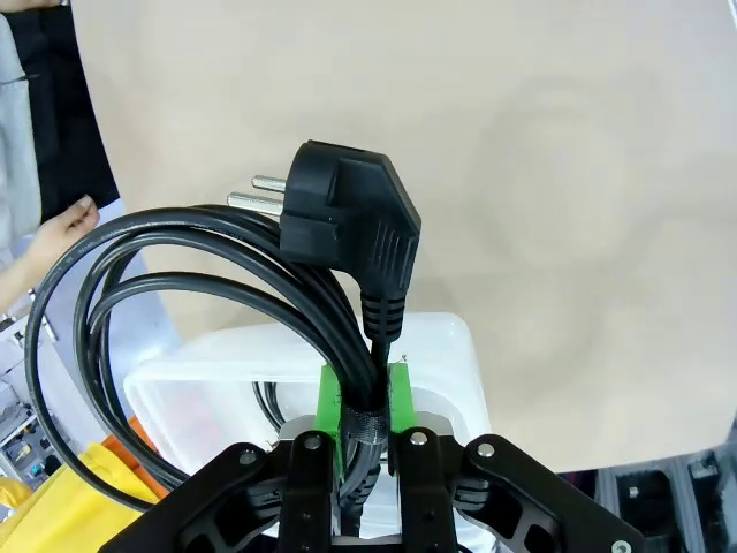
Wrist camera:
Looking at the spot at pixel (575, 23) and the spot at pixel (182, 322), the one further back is the spot at pixel (182, 322).
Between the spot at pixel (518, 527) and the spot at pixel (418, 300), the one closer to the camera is the spot at pixel (518, 527).
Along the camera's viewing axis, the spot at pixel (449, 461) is one hundred one millimetres out.
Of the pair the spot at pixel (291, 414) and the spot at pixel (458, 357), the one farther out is the spot at pixel (291, 414).
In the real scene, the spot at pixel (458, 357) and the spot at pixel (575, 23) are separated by two hundred forty millimetres, point to point.
